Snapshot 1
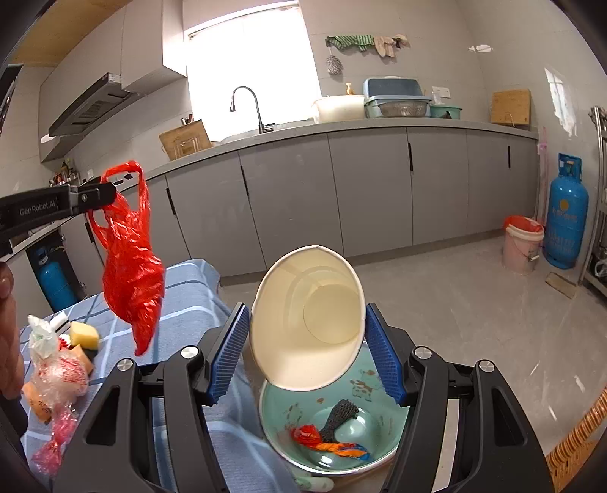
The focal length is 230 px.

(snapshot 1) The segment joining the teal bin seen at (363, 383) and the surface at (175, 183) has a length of 1191 millimetres.
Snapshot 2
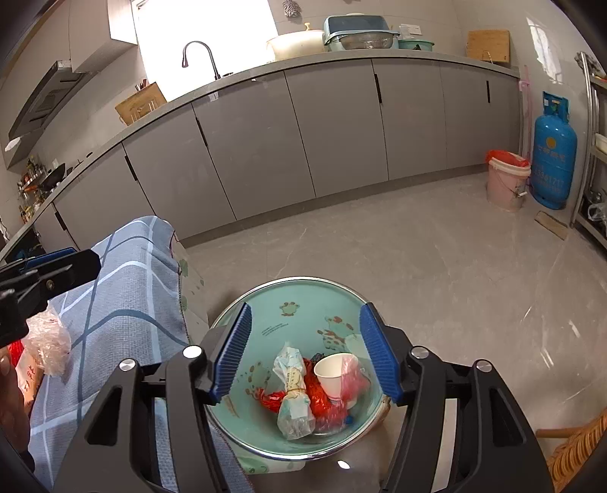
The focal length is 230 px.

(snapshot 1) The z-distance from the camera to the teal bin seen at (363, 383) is 377 millimetres.
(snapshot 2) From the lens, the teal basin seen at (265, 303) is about 314 millimetres away.
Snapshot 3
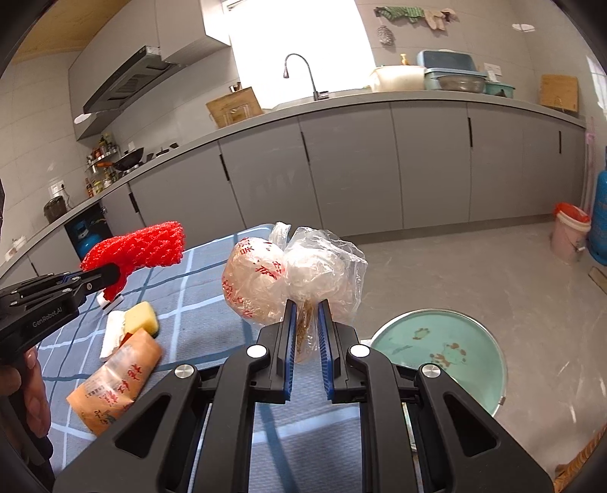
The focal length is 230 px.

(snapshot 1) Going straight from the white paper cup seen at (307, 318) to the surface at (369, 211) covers 1087 millimetres.
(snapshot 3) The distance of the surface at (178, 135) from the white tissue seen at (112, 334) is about 1848 millimetres.
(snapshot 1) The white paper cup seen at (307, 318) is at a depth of 136 millimetres.
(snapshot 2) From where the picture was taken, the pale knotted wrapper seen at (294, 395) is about 288 millimetres away.
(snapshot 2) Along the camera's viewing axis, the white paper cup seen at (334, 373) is 322 millimetres out.
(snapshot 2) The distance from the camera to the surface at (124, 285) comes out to 218 millimetres.
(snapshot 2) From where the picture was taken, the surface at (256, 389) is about 329 millimetres away.
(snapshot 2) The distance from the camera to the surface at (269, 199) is 1139 millimetres.
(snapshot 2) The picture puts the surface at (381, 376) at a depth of 77 millimetres.
